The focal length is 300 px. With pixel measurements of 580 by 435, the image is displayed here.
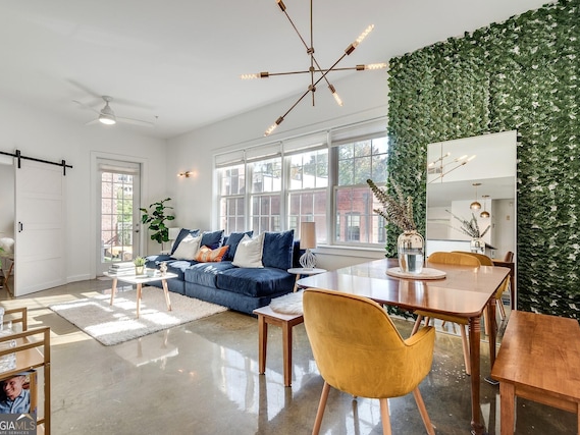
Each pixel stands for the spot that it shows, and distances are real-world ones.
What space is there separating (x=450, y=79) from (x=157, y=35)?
294 cm

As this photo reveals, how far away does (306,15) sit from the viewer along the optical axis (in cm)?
265

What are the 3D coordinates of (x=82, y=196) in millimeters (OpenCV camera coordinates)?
(-3792, -391, 5631)

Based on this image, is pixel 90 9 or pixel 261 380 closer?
pixel 261 380

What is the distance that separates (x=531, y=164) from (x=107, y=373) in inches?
151

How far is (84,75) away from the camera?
385 centimetres

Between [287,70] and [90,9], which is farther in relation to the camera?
[287,70]

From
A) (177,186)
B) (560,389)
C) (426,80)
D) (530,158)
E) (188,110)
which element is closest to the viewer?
(560,389)

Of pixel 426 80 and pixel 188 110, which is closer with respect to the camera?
pixel 426 80

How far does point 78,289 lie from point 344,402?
4783 millimetres

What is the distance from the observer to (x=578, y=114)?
2.38 metres

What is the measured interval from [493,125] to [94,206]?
21.0ft

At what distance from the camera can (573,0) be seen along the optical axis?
2395 mm

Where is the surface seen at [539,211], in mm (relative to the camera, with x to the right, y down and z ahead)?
(2154, -53, 2557)

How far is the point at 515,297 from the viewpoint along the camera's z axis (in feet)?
8.46

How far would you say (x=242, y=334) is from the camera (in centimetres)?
298

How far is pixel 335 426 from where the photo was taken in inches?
64.4

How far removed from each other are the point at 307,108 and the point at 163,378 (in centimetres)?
362

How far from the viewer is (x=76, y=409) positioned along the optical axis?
1840mm

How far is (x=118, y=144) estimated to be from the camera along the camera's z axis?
19.8 feet

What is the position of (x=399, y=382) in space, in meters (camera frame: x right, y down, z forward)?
(0.44, 0.67, 1.22)

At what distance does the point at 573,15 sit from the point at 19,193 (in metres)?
6.86

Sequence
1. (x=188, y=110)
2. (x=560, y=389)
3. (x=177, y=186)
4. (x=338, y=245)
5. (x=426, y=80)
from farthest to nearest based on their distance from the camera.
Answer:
(x=177, y=186)
(x=188, y=110)
(x=338, y=245)
(x=426, y=80)
(x=560, y=389)
